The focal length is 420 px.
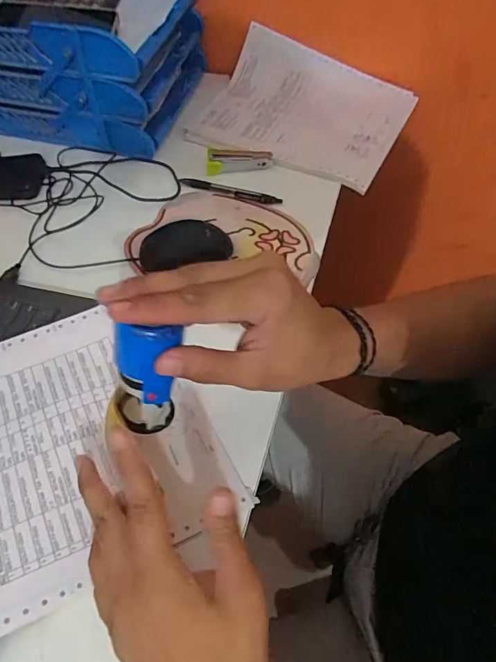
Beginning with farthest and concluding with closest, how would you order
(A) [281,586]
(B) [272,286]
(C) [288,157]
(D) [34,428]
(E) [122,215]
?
(A) [281,586] → (C) [288,157] → (E) [122,215] → (D) [34,428] → (B) [272,286]

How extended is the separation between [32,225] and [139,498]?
0.425m

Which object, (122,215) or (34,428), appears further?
(122,215)

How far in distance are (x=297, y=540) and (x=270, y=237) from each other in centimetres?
74.0

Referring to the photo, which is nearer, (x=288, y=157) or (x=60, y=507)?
(x=60, y=507)

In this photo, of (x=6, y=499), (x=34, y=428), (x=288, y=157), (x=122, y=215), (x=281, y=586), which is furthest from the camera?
(x=281, y=586)

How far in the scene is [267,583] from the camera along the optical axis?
0.899 metres

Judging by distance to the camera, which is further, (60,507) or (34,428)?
(34,428)

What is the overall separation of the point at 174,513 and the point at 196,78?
2.305 feet

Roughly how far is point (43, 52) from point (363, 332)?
1.773ft

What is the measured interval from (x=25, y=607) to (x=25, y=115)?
2.120 ft

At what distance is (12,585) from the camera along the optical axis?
275 millimetres

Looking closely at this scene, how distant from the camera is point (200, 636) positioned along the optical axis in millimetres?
227

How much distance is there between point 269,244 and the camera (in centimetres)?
52.2

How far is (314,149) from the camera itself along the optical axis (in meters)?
0.619

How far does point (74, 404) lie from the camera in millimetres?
362

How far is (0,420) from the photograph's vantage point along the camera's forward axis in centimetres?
34.6

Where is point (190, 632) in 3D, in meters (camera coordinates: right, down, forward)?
(-0.034, 0.174, 0.227)

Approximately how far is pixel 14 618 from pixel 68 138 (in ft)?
2.029

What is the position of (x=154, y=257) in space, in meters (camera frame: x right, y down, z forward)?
(-0.112, -0.084, 0.483)

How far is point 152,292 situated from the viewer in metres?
0.247

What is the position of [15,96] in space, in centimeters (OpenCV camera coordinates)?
(-33.8, -33.7, 59.1)

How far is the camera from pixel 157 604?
23.0cm
